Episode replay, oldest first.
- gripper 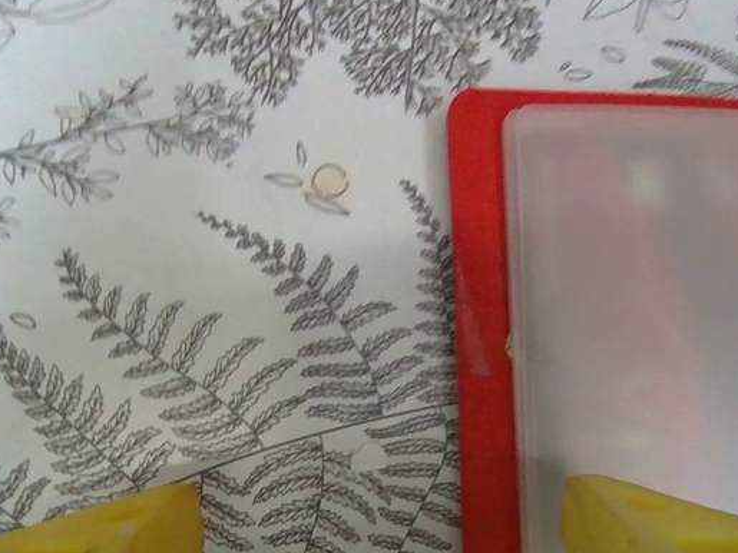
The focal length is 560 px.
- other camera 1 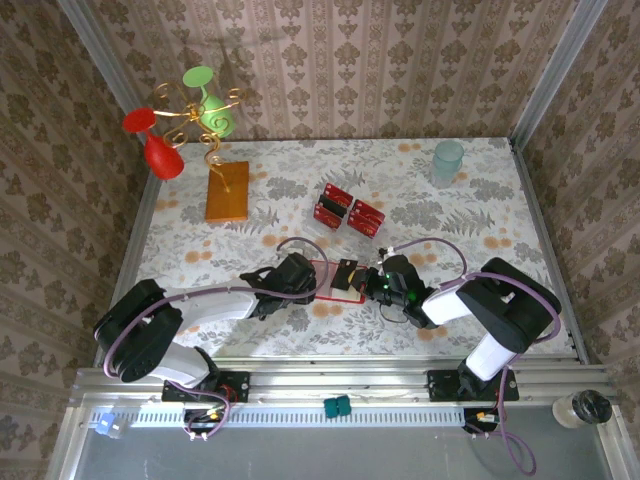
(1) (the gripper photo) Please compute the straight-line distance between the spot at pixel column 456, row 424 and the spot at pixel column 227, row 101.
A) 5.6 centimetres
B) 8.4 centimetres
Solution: B
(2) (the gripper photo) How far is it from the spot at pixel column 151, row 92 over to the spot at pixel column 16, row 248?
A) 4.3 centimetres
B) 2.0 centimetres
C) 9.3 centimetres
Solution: A
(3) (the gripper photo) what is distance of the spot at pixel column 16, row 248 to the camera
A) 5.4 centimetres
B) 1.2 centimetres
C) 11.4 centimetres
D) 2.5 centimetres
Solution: C
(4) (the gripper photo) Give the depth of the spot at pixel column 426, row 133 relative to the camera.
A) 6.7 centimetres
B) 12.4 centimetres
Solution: B
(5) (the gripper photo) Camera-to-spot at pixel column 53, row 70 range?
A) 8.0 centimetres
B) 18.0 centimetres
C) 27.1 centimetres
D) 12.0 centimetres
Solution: D
